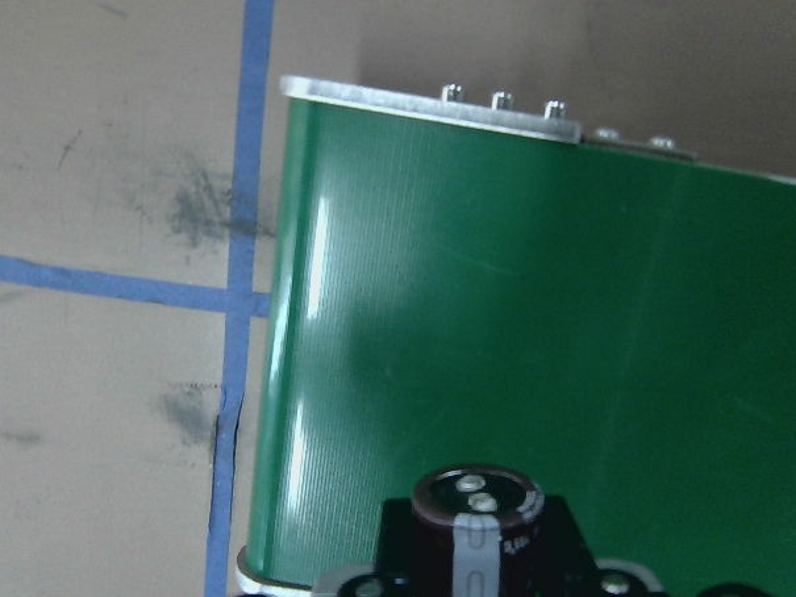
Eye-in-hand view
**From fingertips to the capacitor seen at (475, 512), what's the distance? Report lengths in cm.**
3.7 centimeters

